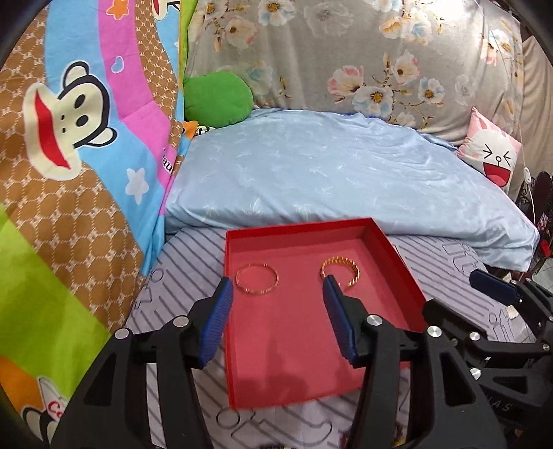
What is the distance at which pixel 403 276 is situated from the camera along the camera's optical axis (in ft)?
0.829

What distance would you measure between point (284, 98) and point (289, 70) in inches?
5.83

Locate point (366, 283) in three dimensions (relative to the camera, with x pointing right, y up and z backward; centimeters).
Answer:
(13.4, -8.8, -28.9)

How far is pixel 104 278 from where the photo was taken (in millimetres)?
203

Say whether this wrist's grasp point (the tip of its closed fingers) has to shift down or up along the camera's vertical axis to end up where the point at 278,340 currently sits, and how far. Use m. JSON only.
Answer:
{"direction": "down", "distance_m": 0.104}

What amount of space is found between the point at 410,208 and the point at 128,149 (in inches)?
21.82

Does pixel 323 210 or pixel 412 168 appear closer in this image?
pixel 323 210

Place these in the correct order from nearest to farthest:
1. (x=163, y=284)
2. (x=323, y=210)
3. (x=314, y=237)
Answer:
(x=163, y=284) → (x=314, y=237) → (x=323, y=210)

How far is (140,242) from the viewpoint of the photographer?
296 millimetres

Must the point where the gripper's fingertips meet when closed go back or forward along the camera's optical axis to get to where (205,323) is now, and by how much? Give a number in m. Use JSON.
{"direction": "back", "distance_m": 0.055}

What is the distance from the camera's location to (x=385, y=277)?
0.293 metres

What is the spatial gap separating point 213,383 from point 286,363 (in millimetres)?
88

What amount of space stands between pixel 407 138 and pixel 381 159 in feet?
1.358

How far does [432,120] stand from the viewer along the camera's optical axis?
83.1 cm

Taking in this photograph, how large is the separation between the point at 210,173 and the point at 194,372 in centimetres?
40.0

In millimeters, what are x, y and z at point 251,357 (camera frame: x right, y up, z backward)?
(-29, -153, -209)

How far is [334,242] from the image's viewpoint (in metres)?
0.354

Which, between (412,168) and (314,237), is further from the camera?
(412,168)

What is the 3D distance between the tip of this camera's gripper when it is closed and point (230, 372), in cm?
11.9

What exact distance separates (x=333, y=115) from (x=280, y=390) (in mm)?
1043

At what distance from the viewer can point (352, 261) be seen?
0.311 meters

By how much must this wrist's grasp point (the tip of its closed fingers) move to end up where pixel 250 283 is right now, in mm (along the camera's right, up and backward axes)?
(-37, -49, -162)

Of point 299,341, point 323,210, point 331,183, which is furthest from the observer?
point 331,183

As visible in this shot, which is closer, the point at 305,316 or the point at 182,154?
the point at 305,316

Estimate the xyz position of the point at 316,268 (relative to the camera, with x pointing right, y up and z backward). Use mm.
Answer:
(60, -66, -314)

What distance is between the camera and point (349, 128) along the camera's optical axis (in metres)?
0.809

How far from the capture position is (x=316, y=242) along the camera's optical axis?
34.7 cm
